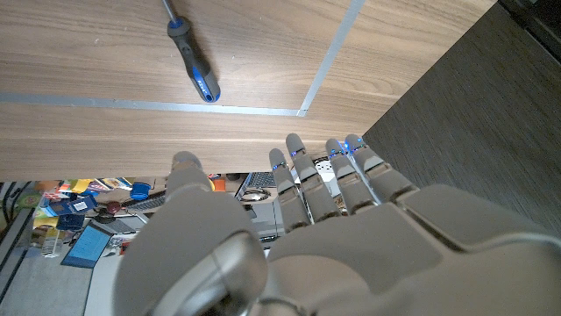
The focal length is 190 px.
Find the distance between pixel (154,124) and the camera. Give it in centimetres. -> ~34 cm
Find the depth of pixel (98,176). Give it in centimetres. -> ~42 cm
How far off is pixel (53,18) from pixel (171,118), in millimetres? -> ~157 mm
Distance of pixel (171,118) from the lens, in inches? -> ~13 in
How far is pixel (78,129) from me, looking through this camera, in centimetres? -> ~32 cm
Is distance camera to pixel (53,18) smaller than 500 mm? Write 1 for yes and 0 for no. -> 1
